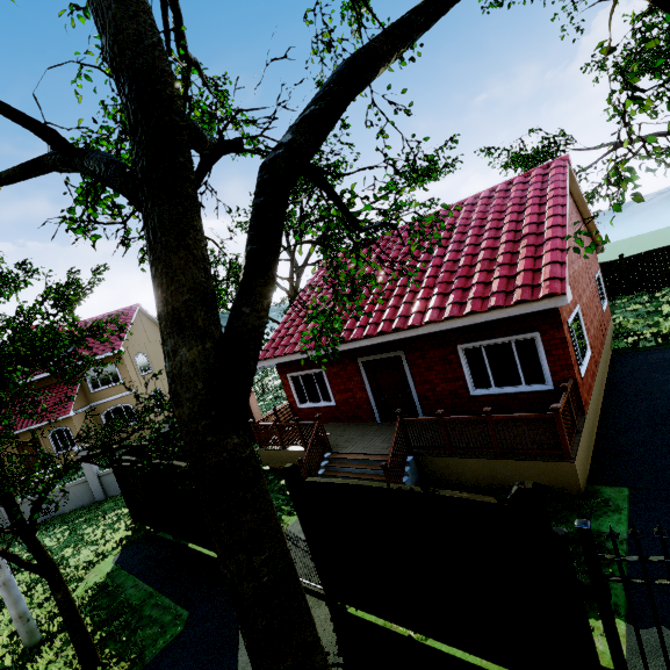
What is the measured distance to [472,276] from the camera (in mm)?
9672

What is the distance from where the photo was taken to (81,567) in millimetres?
11059

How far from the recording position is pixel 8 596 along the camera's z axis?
314 inches

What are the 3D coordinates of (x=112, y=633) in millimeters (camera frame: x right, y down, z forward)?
(-4604, 6194, 7755)

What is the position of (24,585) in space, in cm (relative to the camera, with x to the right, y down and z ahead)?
(-904, 735, 1104)

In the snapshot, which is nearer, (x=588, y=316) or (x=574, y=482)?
(x=574, y=482)

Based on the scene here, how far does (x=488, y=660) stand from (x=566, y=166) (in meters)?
12.0

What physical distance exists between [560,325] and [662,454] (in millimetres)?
3175

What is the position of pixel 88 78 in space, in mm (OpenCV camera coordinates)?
(-4205, -4398, 6564)

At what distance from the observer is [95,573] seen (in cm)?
1051

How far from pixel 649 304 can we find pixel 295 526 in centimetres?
1936

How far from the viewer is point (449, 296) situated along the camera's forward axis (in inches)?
377

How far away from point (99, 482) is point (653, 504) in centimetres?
1899

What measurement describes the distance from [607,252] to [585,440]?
57.2m

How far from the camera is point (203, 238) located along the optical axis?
262 centimetres

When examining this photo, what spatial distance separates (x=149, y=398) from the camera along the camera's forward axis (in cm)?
555

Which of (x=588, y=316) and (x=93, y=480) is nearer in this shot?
(x=588, y=316)

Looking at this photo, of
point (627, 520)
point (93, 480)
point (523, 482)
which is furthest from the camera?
point (93, 480)

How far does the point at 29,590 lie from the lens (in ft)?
35.1

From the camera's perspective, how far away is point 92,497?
1645 cm

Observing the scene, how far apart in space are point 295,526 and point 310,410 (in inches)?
208

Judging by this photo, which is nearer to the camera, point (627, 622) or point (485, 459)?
point (627, 622)

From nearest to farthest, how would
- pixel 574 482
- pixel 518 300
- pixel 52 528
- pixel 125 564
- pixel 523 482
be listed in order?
pixel 523 482
pixel 574 482
pixel 518 300
pixel 125 564
pixel 52 528
